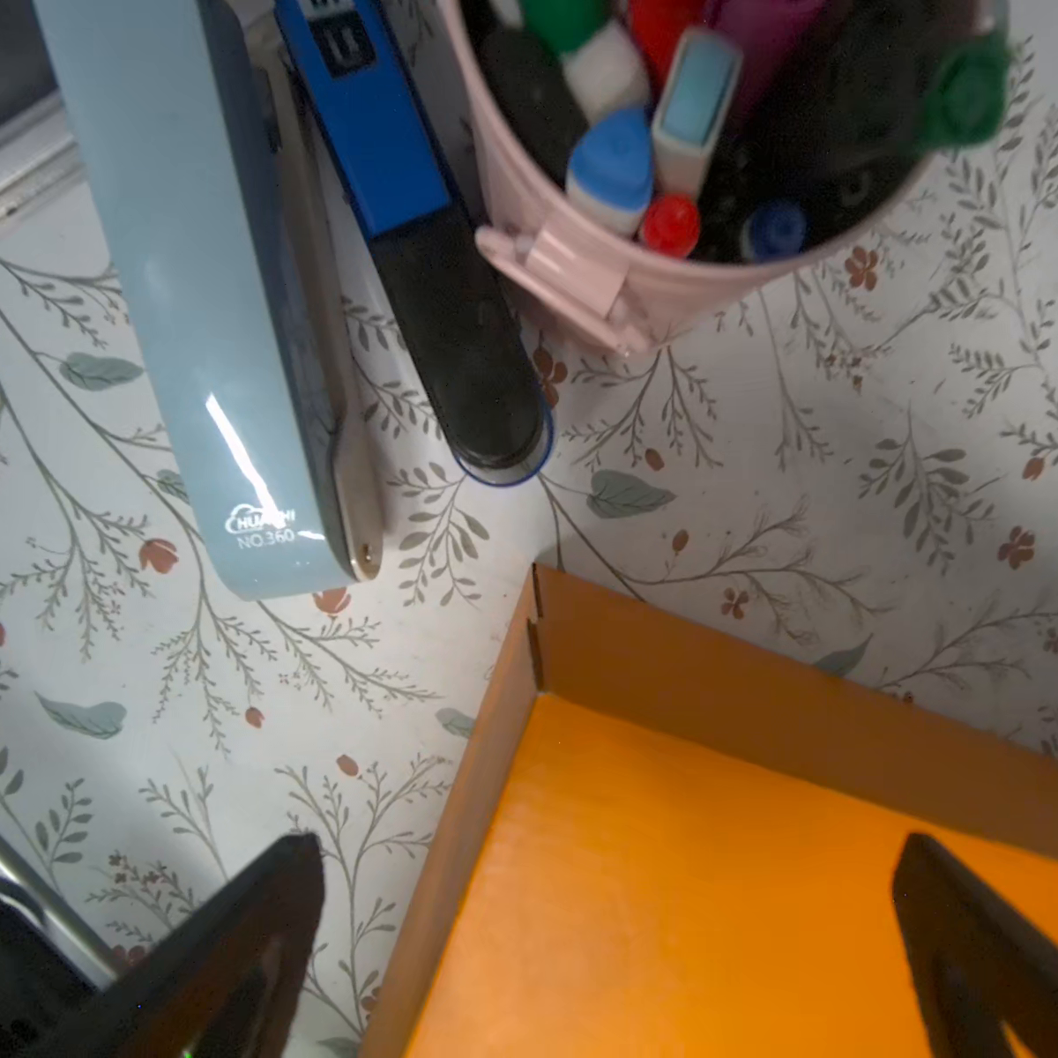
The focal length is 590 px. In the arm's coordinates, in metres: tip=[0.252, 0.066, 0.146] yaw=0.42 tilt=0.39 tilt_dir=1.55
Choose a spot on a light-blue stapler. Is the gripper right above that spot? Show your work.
Light-blue stapler: at (212, 321)
Going straight down, the gripper lands at: (589, 821)
Offset right in the image: about -0.081 m
Offset up in the image: about 0.090 m
Image right, in the arm's axes = (cos(yaw), sin(yaw)) = (cos(0.42), sin(0.42)) = (0.913, 0.408)
Image up, in the arm's axes = (-sin(yaw), cos(yaw)) = (-0.408, 0.913)
Move = offset right * image right + offset up * image up = -0.081 * (0.913, 0.408) + 0.090 * (-0.408, 0.913) = (-0.111, 0.049) m
Target = tip + move = (0.252, 0.066) + (-0.111, 0.049) = (0.141, 0.115) m
Length of the move = sqrt((-0.111)^2 + 0.049^2) = 0.121 m
Lined up (within 0.02 m)? 0.121 >= 0.02, so no
